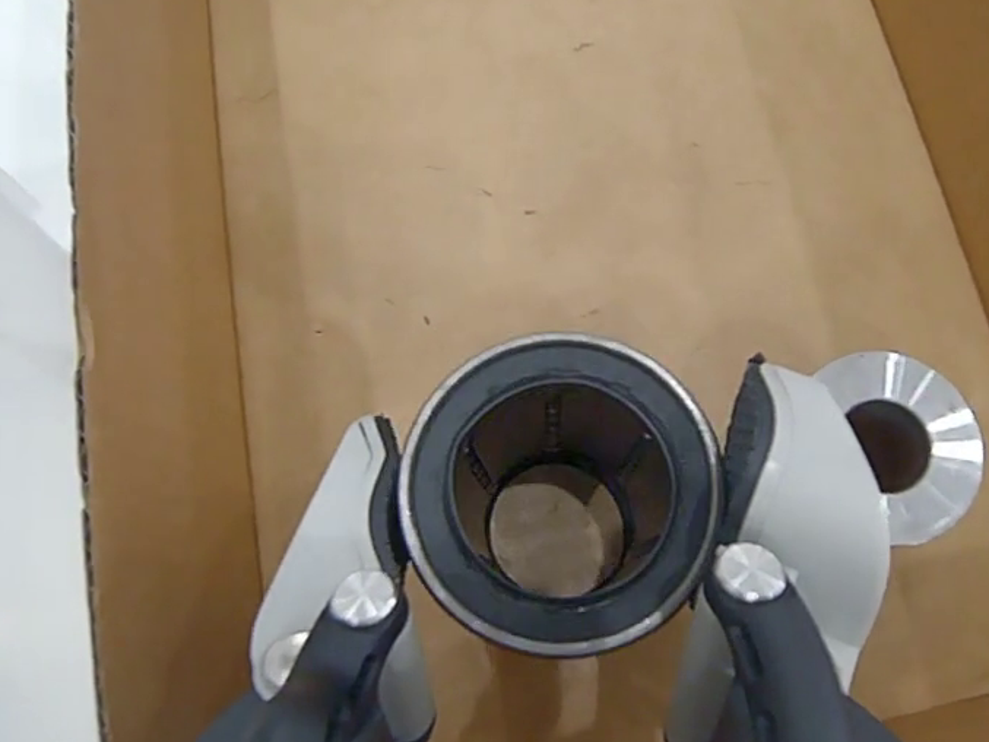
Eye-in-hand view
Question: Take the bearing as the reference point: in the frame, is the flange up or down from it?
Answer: Up.

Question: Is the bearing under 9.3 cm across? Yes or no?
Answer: Yes.

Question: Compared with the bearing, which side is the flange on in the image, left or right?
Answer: Right.

